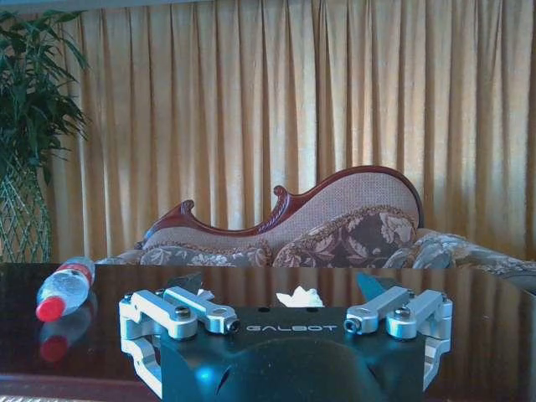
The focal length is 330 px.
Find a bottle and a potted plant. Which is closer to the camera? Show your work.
Bottle: pixel (64, 291), depth ≈ 49.6 cm
Potted plant: pixel (39, 113), depth ≈ 189.8 cm
Compare the depths: 49.6 < 189.8
Closer: bottle
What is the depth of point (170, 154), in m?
2.542
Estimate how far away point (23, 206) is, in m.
1.920
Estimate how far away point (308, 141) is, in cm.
238.3
